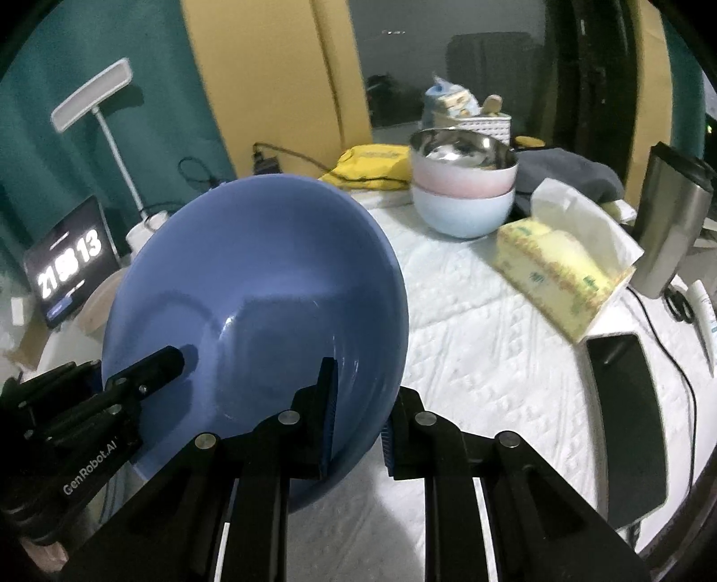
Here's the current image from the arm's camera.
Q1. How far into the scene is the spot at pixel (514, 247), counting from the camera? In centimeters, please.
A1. About 21 centimeters from the camera.

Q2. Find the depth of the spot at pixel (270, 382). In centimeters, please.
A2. Looks like 15 centimeters.

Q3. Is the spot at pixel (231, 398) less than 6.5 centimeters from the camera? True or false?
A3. false

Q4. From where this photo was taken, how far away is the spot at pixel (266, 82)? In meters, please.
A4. About 0.28 meters.

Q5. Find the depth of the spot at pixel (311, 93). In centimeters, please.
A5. The depth is 31 centimeters.

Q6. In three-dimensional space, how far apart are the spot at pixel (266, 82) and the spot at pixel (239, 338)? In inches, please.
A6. About 13 inches.

